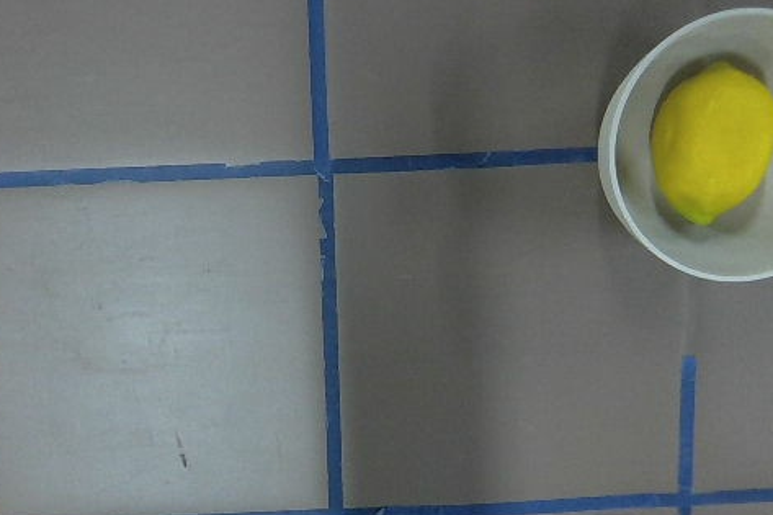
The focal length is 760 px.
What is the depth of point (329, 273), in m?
0.50
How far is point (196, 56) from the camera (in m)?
0.48
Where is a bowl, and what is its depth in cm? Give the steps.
Position in the image: (759, 241)
Edge pixels: (705, 17), (705, 278)
Size in the image = 278 - 17 = 261 px
True size: about 14.6 cm
Depth = focal length * true size / size in the image = 760 * 14.6 / 261 = 42.5 cm
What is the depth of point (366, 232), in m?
0.49
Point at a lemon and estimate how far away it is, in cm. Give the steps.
Position in the image: (716, 126)
Edge pixels: (667, 95), (758, 185)
Size in the image = sqrt((758 - 667)^2 + (185 - 95)^2) = 128 px
True size: about 7.3 cm
Depth = focal length * true size / size in the image = 760 * 7.3 / 128 = 43.3 cm
